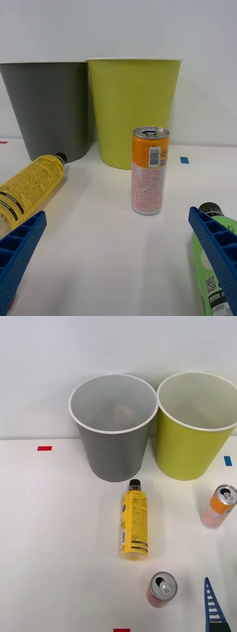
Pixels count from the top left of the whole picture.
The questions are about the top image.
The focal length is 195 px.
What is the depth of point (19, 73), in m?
0.355
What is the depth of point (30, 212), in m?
0.288
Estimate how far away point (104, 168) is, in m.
0.456
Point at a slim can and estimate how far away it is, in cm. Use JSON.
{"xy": [149, 170], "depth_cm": 27.2}
